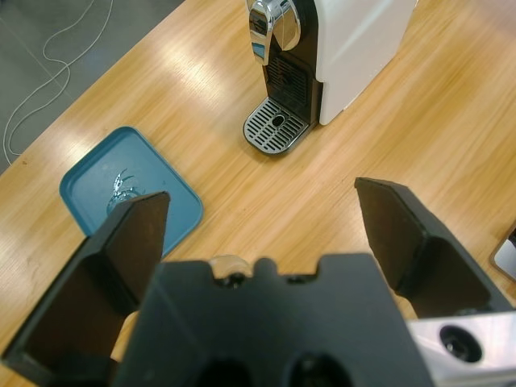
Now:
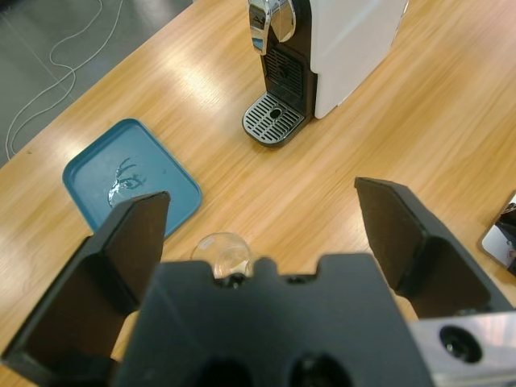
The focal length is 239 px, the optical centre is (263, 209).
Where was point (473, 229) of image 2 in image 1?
[486, 243]
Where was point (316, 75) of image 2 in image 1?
[321, 84]
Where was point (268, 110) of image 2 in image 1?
[270, 118]
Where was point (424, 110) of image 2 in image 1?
[435, 114]
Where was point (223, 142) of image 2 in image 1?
[224, 150]
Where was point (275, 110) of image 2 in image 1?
[277, 117]
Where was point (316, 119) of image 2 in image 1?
[321, 126]
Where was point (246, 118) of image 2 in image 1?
[247, 126]
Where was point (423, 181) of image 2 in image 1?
[435, 191]
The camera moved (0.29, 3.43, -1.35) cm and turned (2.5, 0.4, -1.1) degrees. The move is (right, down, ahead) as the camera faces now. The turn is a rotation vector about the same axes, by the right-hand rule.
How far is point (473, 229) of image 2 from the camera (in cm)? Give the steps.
Match in image 1: (486, 243)
Lens distortion: small
Without the rotation = (486, 243) rotated by (-2.5, -0.4, 1.1) degrees = (484, 258)
Shift in y = 258 - 229 = 29 px
Pixels from centre = 258 - 209 = 49 px
Depth = (focal length · move down - pixels from centre · move ahead) / shift = (239 · 3.43 - 49 · (-1.35)) / 29 = (819.77 - (-66.15)) / 29 = 885.92 / 29 = 30.5 cm
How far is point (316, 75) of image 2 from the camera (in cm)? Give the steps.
Match in image 1: (321, 84)
Lens distortion: small
Without the rotation = (321, 84) rotated by (-2.5, -0.4, 1.1) degrees = (320, 98)
Shift in y = 98 - 75 = 23 px
Pixels from centre = 98 - 209 = -111 px
Depth = (focal length · move down - pixels from centre · move ahead) / shift = (239 · 3.43 - (-111) · (-1.35)) / 23 = (819.77 - 149.85) / 23 = 669.92 / 23 = 29.1 cm
